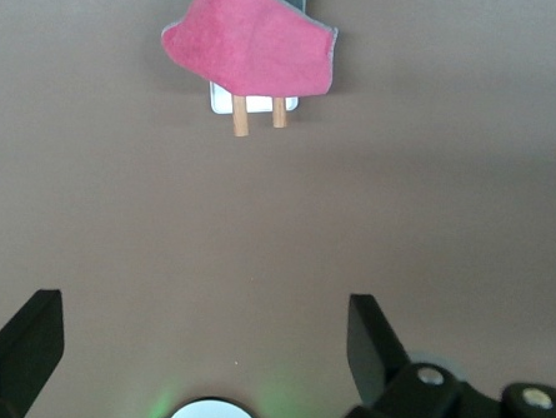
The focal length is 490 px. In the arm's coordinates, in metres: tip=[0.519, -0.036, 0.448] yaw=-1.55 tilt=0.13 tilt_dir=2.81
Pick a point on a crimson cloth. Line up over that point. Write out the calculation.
Crimson cloth: pixel (254, 44)
Spot straight below the gripper: (241, 131)
Gap right in the image ≈ 0.014 m
Gap up in the image ≈ 0.087 m
Image right, in the arm's axes = (cos(yaw), sin(yaw)) = (cos(-1.55), sin(-1.55)) = (0.021, -1.000)
Image up, in the arm's axes = (-sin(yaw), cos(yaw)) = (1.000, 0.021)
Move = gap right · image right + gap up · image up = 0.014 · (0.021, -1.000) + 0.087 · (1.000, 0.021) = (0.087, -0.012) m
New position = tip + move = (0.519, -0.036) + (0.087, -0.012) = (0.606, -0.048) m
Distance to move = √(0.087² + (-0.012)²) = 0.088 m
Already lined up (within 0.02 m)? 0.088 ≥ 0.02, so no
